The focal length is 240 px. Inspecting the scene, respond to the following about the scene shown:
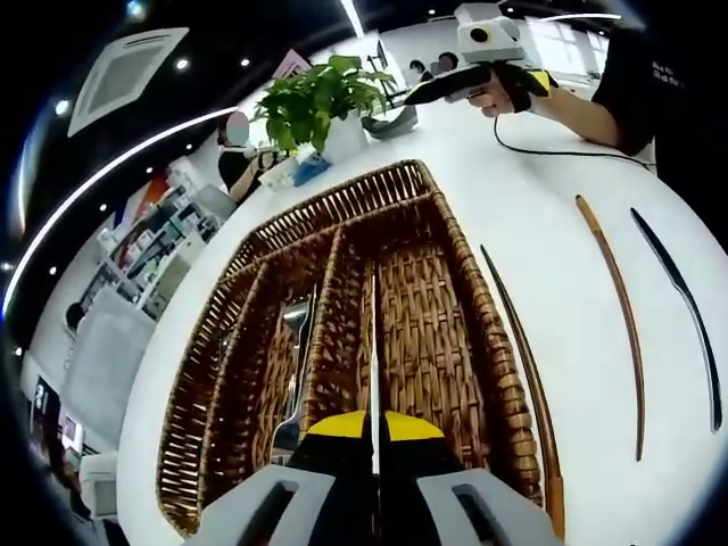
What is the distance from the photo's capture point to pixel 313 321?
17.5cm

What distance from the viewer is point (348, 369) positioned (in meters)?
0.14

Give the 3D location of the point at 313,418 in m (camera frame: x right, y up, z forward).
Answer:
(-0.028, -0.055, 0.094)

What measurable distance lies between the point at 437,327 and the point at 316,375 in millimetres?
78

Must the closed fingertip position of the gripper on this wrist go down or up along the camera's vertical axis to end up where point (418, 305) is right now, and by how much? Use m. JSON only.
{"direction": "up", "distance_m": 0.043}

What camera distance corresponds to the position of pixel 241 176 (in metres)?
1.15

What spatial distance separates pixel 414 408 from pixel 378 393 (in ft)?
0.07

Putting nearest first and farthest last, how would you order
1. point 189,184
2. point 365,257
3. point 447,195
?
point 365,257, point 447,195, point 189,184

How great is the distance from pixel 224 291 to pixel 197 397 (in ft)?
0.40

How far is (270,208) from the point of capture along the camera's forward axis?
570 mm

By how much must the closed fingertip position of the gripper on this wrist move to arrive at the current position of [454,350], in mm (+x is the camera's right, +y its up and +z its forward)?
(47, 19, 5)

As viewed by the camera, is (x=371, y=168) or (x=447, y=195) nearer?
(x=447, y=195)

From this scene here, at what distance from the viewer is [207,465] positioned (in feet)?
0.30

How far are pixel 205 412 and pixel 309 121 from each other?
0.59 meters

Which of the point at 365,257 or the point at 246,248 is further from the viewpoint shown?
the point at 246,248

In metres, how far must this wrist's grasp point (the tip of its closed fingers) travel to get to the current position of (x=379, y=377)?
0.01

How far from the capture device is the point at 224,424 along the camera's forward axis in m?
0.12

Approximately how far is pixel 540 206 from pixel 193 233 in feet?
10.19

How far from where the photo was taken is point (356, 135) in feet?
1.75

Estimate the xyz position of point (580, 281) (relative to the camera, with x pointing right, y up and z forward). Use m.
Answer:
(0.141, 0.009, 0.122)

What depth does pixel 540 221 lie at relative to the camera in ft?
0.56

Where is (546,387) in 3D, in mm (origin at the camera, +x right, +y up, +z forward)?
(90, -49, 97)

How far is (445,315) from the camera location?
0.15 m

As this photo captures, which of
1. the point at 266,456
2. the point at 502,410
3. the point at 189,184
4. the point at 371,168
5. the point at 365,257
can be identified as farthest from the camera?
the point at 189,184

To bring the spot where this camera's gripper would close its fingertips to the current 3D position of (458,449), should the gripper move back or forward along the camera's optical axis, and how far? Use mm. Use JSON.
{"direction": "back", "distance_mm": 31}

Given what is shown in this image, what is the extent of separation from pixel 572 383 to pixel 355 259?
7.03 inches

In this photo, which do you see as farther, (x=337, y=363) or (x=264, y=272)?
(x=264, y=272)
